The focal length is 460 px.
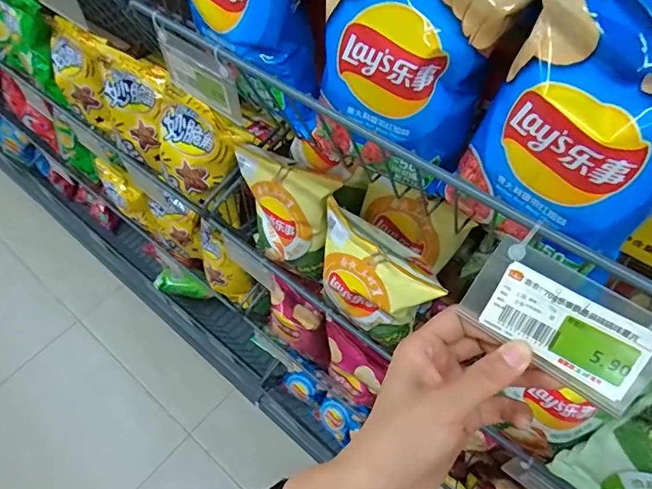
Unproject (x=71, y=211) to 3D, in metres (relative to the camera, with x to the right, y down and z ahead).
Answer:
(-0.859, -0.110, 1.567)

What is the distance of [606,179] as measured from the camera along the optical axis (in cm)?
26.7

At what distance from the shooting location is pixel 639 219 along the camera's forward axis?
0.968 feet

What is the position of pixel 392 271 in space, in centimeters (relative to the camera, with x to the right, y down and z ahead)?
(7.3, 3.0, 51.4)

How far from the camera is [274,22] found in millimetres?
387

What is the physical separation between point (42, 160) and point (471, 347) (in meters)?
1.601

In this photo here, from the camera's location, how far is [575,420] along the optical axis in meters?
0.477

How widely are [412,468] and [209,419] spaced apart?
1186 millimetres

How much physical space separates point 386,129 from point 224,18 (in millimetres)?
170

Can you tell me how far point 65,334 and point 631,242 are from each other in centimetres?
164.2

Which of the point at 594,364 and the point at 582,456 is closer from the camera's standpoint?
the point at 594,364

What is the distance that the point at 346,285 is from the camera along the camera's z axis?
0.541 metres

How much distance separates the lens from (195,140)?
2.183 feet

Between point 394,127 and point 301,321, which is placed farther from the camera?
point 301,321

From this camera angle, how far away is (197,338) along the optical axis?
51.00 inches

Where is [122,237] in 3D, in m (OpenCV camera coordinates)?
(-0.655, -0.021, 1.487)

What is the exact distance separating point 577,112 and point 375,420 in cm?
20.6

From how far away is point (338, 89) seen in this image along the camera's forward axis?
36.7 cm

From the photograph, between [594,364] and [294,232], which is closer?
[594,364]

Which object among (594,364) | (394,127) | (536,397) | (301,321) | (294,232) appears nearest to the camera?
(594,364)

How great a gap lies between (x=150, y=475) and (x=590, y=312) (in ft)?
4.278

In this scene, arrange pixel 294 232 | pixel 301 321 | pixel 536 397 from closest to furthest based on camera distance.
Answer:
1. pixel 536 397
2. pixel 294 232
3. pixel 301 321

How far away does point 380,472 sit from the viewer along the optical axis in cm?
24.8
